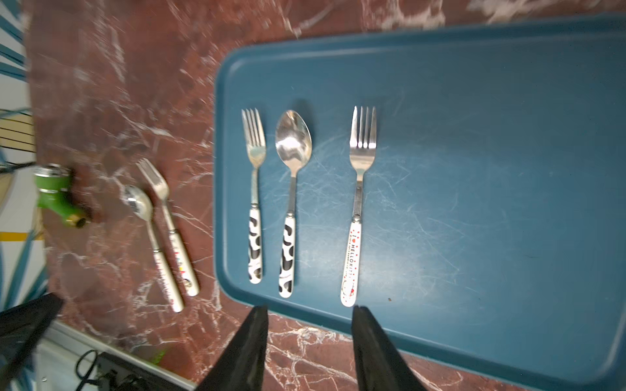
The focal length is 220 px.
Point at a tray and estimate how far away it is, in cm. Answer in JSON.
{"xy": [474, 169], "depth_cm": 18.5}
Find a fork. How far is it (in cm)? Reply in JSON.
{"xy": [360, 189], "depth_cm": 21.3}
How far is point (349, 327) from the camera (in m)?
0.234
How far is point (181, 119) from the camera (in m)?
0.279
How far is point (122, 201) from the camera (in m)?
0.328
